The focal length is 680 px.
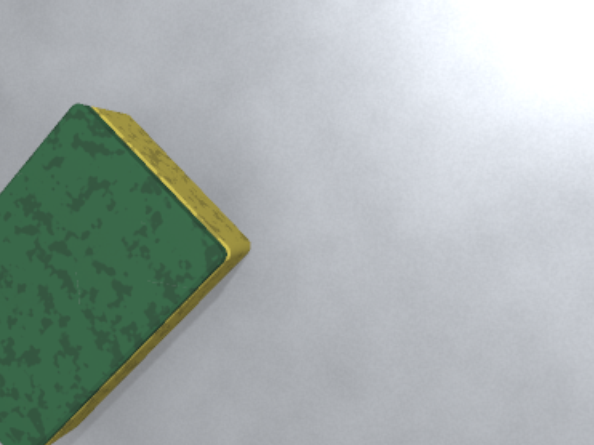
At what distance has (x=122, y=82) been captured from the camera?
0.199m

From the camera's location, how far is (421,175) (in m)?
0.184

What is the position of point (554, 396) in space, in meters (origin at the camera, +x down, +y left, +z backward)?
(0.046, -0.067, -0.181)

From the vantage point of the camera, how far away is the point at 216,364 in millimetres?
199

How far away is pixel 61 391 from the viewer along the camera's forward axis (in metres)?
0.176

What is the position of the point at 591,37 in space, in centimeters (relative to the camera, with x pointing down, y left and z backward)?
(-4.5, -7.2, -17.4)

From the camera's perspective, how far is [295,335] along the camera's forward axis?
0.193 m

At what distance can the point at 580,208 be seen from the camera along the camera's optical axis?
0.177 meters

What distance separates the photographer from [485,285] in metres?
0.182

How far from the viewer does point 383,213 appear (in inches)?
7.35

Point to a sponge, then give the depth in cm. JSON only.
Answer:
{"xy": [71, 279], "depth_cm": 17.3}
